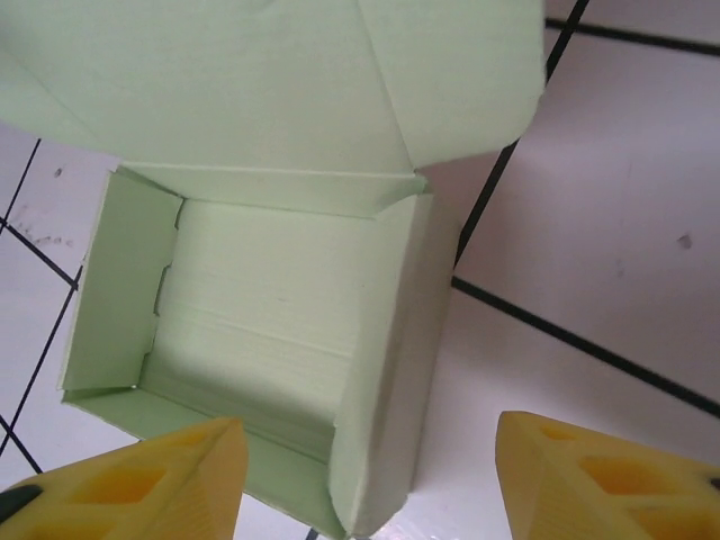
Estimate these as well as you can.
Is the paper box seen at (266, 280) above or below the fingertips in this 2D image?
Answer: Above
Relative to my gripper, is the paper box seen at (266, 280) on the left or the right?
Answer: Left
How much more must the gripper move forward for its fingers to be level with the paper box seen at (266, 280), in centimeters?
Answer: ~10.9 centimeters
